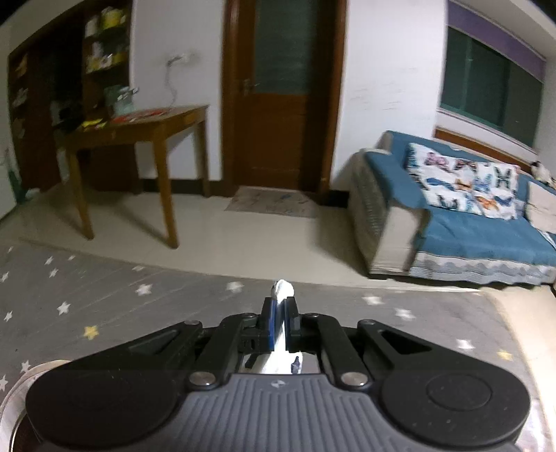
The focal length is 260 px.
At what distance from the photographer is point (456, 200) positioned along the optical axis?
1.440 meters

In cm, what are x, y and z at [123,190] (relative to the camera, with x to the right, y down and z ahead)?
(-153.6, -49.4, 219.4)

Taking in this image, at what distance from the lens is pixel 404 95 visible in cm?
152.0

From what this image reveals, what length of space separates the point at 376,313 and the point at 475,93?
9.921 ft

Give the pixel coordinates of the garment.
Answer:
[283,288]

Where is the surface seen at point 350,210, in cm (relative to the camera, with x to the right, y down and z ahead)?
(53.0, -21.9, 184.8)

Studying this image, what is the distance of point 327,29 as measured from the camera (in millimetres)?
1486

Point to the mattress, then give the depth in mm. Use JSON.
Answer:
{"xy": [104, 298], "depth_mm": 317}

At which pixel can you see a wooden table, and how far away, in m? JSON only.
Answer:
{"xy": [138, 138], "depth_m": 1.130}

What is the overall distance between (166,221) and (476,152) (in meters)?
2.613

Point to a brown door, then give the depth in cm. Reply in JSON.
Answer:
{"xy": [281, 93], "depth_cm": 184.7}

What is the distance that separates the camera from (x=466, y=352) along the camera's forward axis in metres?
0.266

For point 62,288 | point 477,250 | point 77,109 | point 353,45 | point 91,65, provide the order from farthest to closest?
point 77,109, point 91,65, point 353,45, point 477,250, point 62,288

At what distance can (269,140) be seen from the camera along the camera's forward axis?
206.3 centimetres

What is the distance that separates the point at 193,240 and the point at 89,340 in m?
1.400

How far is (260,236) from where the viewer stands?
1.680m

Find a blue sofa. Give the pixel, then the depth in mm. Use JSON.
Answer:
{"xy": [468, 216], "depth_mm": 1381}

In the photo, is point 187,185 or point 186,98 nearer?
point 186,98

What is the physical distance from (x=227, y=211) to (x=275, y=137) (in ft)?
2.448

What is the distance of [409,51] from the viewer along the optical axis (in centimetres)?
131.2

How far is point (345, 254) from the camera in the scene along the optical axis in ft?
5.100

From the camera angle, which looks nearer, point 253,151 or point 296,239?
point 296,239
